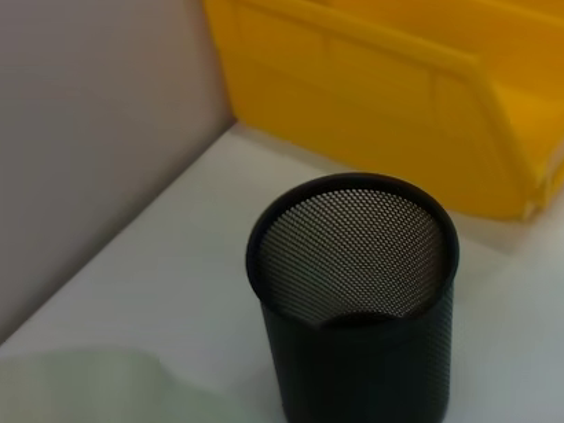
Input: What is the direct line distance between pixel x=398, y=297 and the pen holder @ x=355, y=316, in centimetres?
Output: 2.8 cm
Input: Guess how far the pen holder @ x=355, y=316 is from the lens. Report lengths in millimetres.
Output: 414 mm
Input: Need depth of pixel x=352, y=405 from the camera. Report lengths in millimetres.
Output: 338 mm
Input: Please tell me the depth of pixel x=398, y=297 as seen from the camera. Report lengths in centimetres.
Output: 39.8 cm
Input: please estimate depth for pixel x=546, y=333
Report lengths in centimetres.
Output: 40.7 cm
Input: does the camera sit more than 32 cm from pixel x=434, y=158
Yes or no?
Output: yes
